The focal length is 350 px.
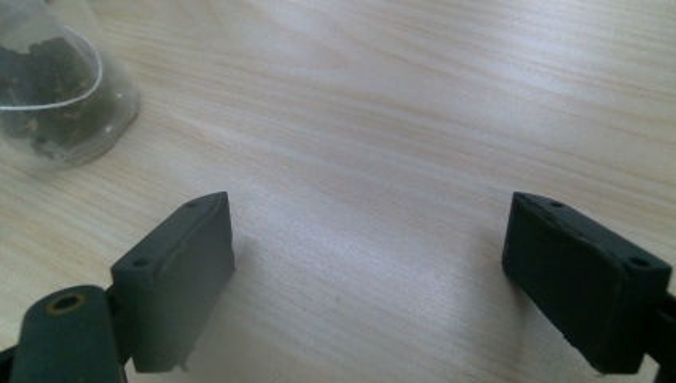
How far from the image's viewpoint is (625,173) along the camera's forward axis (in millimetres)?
121

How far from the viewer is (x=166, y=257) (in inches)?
2.48

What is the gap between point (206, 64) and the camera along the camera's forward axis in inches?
5.86

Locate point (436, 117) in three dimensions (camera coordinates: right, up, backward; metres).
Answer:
(0.038, 0.029, -0.134)

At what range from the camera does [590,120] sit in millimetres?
132

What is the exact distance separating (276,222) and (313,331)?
3.6 cm

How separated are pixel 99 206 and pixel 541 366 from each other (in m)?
0.145

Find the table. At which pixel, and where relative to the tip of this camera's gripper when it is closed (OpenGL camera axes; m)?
(370, 240), offset (0.002, -0.009, 0.001)

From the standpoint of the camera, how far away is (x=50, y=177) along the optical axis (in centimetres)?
12.3

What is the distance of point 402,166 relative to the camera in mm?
124

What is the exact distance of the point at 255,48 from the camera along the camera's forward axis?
15.3cm

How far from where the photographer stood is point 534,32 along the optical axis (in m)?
0.156

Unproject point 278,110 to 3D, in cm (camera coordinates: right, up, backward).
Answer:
(-2.3, 3.2, -13.7)

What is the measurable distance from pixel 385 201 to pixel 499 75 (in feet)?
0.255

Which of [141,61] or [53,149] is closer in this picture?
[53,149]

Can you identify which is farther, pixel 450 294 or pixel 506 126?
pixel 506 126

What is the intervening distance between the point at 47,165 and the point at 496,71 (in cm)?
17.6

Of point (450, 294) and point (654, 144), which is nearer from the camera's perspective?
point (450, 294)
